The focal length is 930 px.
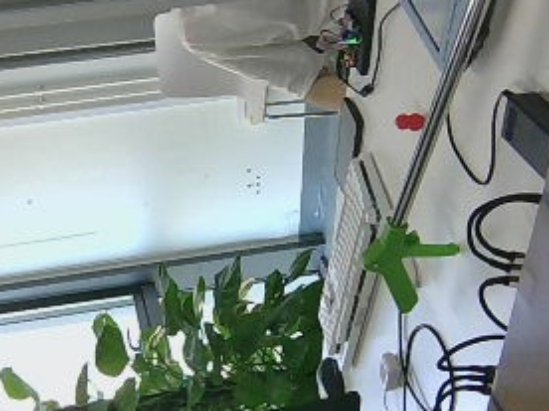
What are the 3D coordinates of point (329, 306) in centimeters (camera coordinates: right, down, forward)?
(9.5, 17.7, 162.4)

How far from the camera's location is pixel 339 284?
153.7 centimetres

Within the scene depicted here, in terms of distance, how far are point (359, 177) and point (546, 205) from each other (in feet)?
2.039

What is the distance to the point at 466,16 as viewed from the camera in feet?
2.969

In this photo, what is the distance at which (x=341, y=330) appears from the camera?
1.554 m

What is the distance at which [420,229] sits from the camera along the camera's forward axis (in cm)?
125.2

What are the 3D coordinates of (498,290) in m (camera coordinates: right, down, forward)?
(0.224, 0.087, 0.959)

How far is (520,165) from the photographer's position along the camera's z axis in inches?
37.69

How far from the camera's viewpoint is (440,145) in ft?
3.781

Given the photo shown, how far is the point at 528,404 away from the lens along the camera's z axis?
2.779 ft

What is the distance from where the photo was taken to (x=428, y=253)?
111.6cm

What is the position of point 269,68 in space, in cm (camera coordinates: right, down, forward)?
(-1.1, -26.6, 182.7)

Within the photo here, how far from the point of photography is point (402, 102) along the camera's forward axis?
123.6 centimetres
